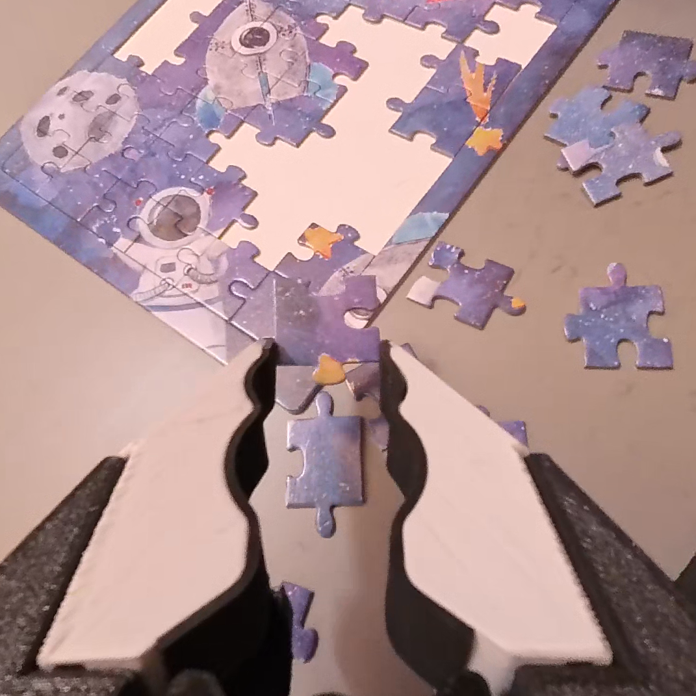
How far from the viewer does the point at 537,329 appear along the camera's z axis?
0.620 feet

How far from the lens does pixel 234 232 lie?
0.742 feet

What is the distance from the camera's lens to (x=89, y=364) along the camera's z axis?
0.208m

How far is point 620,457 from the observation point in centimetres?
16.6

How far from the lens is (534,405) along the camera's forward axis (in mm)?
177

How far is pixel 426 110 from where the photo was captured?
235mm

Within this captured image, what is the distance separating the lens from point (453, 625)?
64mm

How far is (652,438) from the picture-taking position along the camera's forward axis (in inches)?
6.59

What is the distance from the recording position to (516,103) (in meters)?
0.230
